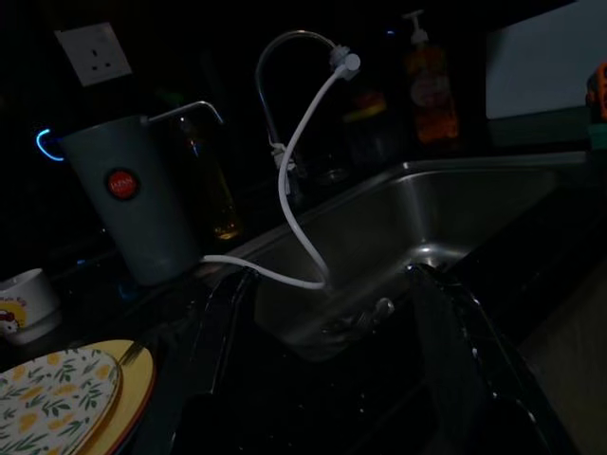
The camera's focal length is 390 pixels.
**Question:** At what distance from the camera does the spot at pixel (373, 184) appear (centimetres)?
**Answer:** around 81.6 cm

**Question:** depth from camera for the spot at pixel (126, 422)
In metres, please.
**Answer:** around 0.269 m

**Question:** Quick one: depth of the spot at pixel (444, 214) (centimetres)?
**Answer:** around 79.1 cm

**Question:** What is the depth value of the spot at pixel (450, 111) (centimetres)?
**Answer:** around 82.5 cm

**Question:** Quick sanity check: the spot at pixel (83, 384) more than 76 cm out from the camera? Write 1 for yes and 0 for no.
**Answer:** 0

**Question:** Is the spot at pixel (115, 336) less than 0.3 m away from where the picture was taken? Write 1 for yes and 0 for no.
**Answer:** 0

